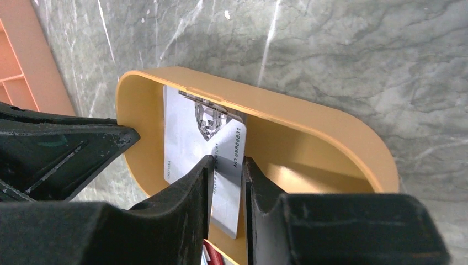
1. distance from fingertips to the white VIP credit card in millimetres? Answer in JSON.
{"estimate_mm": 24}
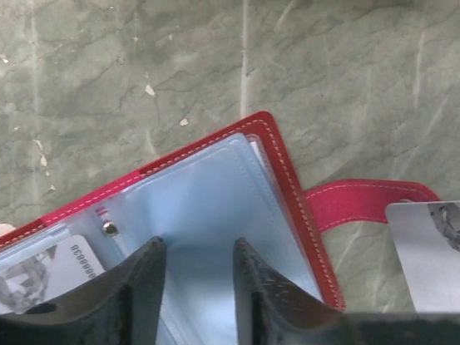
2. distance from fingertips to the silver VIP card at pixel x=62, y=266 in millimetres? Answer in JSON.
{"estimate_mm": 54}
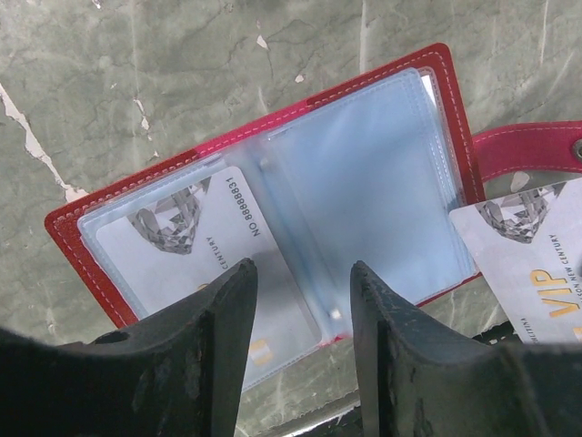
3. distance from fingertips to the white VIP credit card at pixel x=535, y=232 in millimetres? Answer in JSON.
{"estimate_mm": 87}
